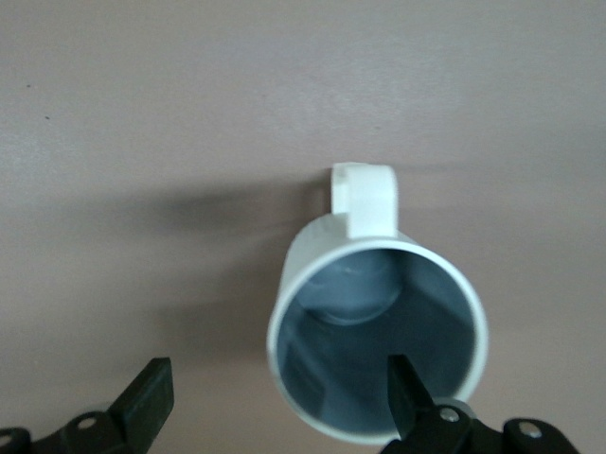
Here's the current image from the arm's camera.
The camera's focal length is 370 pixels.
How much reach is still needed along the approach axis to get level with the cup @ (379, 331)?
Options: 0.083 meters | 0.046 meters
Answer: 0.046 meters
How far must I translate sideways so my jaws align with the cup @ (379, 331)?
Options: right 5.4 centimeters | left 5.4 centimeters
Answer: right 5.4 centimeters
